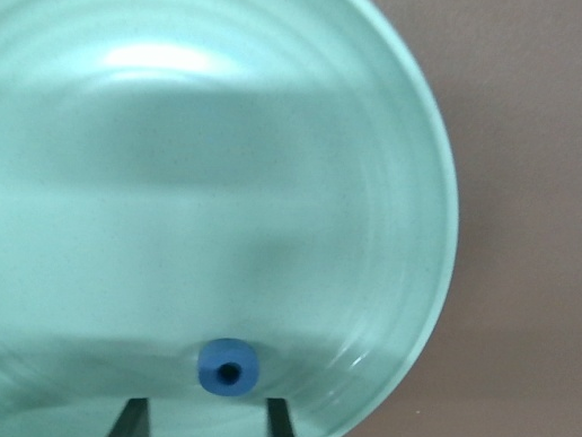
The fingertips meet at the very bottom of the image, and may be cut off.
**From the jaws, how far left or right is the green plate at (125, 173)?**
1 inch left

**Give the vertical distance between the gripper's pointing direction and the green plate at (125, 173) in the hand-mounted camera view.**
4 inches up

